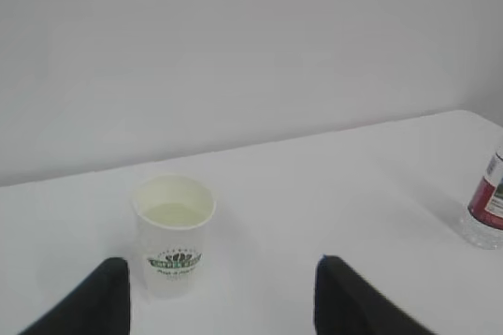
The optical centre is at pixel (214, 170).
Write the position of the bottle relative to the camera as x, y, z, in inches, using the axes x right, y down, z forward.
(13.6, 2.5, 23.2)
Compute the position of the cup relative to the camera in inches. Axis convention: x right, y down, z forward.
(-1.7, 1.5, 18.9)
